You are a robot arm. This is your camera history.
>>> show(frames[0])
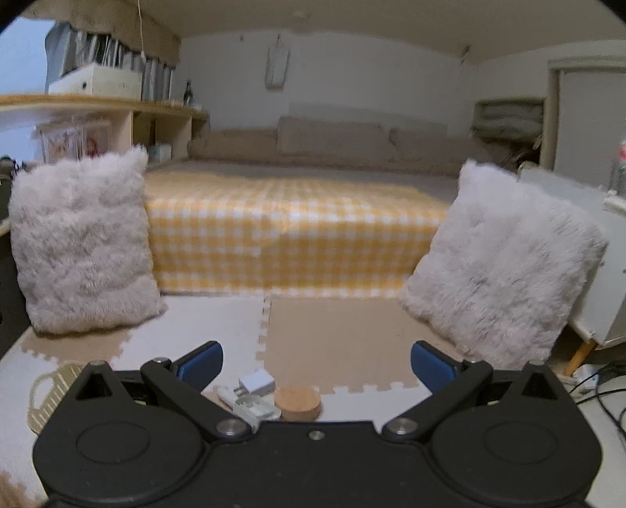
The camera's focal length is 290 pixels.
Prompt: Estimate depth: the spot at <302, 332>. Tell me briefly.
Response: 56.7cm or so.

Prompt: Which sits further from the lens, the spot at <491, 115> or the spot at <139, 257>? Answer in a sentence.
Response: I'd go with the spot at <491, 115>.

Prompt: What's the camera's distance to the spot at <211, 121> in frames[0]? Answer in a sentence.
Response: The camera is 172.5cm from the spot at <211, 121> in frames[0].

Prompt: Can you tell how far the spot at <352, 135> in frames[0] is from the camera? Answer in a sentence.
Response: The camera is 168.0cm from the spot at <352, 135> in frames[0].

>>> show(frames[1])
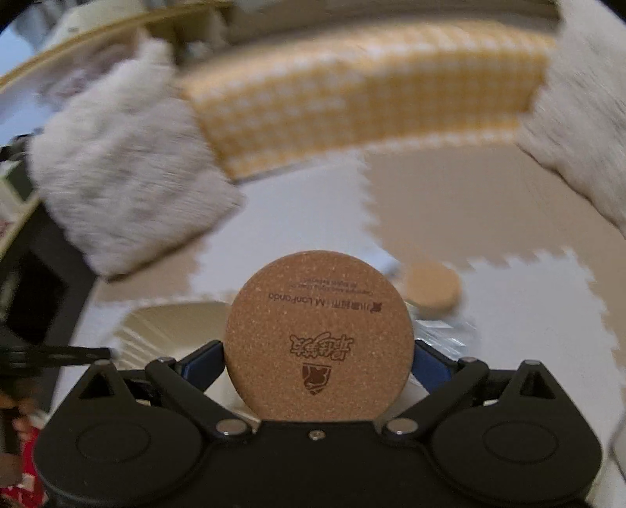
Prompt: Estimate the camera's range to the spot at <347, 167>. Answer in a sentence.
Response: Its depth is about 50.8cm.

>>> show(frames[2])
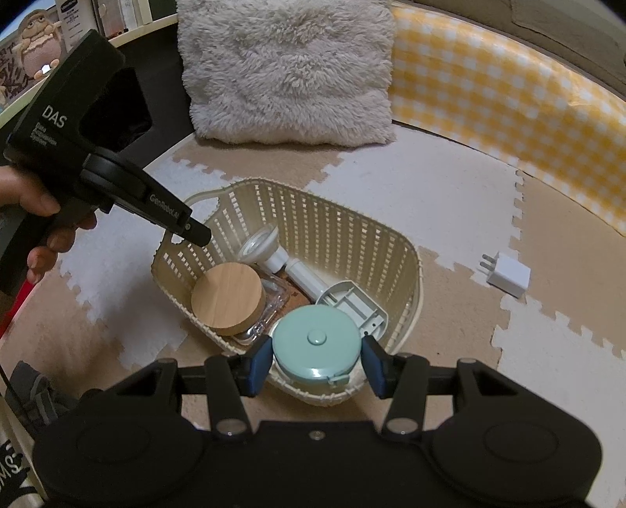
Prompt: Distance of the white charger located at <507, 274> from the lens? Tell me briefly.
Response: About 26.8cm from the camera.

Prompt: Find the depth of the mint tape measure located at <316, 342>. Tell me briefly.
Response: Looks like 14.0cm.

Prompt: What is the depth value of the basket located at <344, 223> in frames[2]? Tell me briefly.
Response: Estimated at 23.9cm.

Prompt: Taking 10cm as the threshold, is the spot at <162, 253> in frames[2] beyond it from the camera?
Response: yes

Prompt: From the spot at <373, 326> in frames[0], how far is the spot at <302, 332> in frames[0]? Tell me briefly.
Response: Approximately 14.9cm.

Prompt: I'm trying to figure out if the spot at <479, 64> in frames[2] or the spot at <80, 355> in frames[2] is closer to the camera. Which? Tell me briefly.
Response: Looks like the spot at <80, 355> in frames[2].

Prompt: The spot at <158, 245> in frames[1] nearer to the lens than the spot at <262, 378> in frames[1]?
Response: no

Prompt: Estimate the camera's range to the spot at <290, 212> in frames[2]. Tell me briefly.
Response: 26.9cm.

